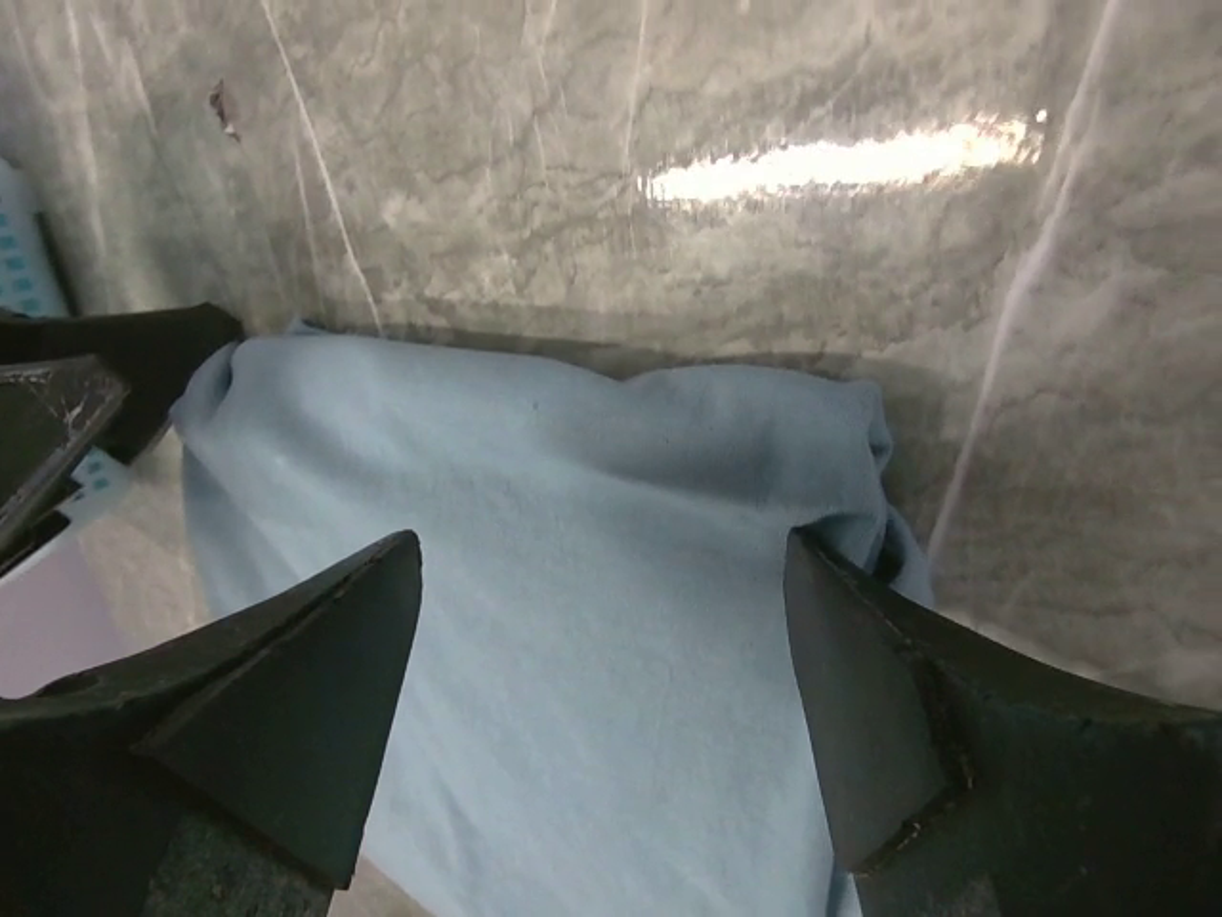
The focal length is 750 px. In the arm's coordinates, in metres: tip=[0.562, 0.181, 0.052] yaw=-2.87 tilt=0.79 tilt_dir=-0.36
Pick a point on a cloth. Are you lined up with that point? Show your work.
Cloth: pixel (600, 749)
Spot straight below the gripper: (655, 513)
Error right in the picture ≈ -0.013 m
Error up in the picture ≈ -0.073 m
Picture right, in the arm's axes = (cos(yaw), sin(yaw)) = (cos(-2.87), sin(-2.87)) = (-0.963, -0.268)
Picture up, in the arm's axes = (-sin(yaw), cos(yaw)) = (0.268, -0.963)
Move = error right × picture right + error up × picture up = -0.013 × (-0.963, -0.268) + (-0.073) × (0.268, -0.963) = (-0.007, 0.074) m
Target = tip + move = (0.562, 0.181) + (-0.007, 0.074) = (0.555, 0.255) m
Length of the move = √((-0.007)² + 0.074²) = 0.074 m
Lined up (within 0.02 m)? 0.074 ≥ 0.02, so no
